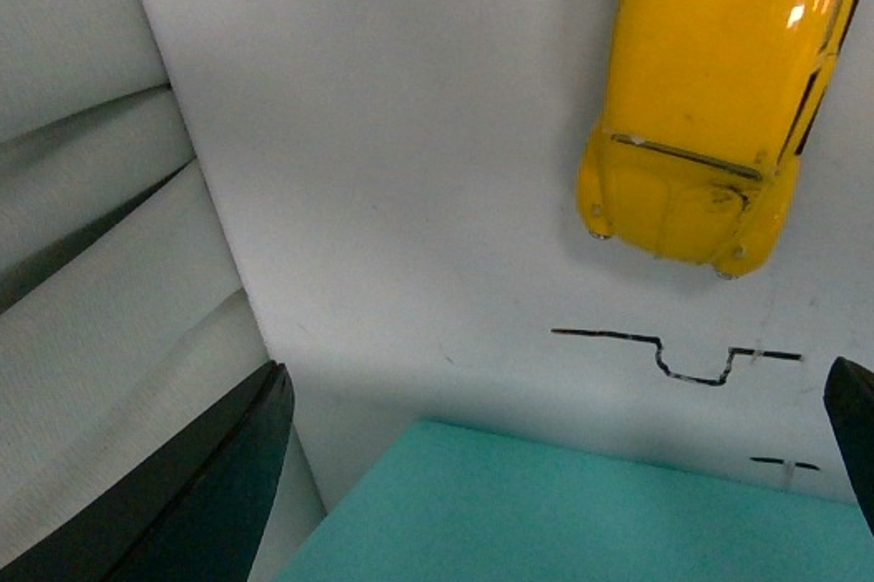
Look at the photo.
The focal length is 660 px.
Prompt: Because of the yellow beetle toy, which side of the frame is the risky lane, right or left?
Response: right

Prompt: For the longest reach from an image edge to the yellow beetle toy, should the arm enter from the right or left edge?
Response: left

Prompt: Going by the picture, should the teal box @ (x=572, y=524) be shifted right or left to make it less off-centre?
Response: left

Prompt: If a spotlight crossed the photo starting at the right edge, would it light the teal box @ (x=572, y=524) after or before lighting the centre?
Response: before

